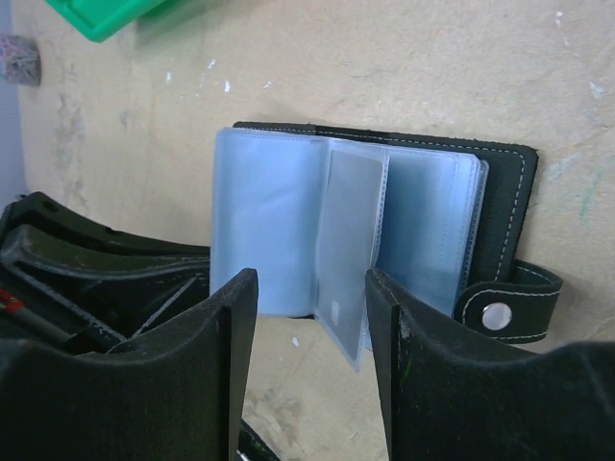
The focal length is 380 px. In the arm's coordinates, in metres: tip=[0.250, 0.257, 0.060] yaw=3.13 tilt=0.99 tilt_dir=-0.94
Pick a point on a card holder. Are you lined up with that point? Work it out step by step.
Card holder: pixel (511, 288)
Going straight down, the gripper lands at: (347, 265)
Offset right in the image ≈ 0.066 m
Offset up in the image ≈ 0.002 m
Image right, in the arm's axes = (cos(yaw), sin(yaw)) = (cos(3.13), sin(3.13)) = (-1.000, 0.012)
Image up, in the arm's axes = (-sin(yaw), cos(yaw)) = (-0.012, -1.000)
Move = offset right × image right + offset up × image up = 0.066 × (-1.000, 0.012) + 0.002 × (-0.012, -1.000) = (-0.066, -0.001) m
Target = tip + move = (0.250, 0.257) + (-0.066, -0.001) = (0.184, 0.256) m
Length of the move = √((-0.066)² + (-0.001)²) = 0.066 m
Lined up (within 0.02 m)? 0.066 ≥ 0.02, so no
